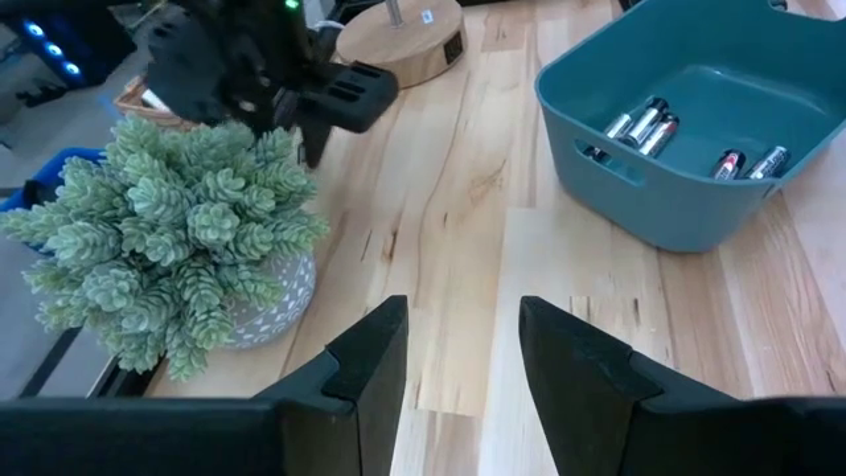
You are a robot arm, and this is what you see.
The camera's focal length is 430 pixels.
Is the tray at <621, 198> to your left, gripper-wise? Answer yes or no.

no

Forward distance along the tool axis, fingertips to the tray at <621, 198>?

148 mm

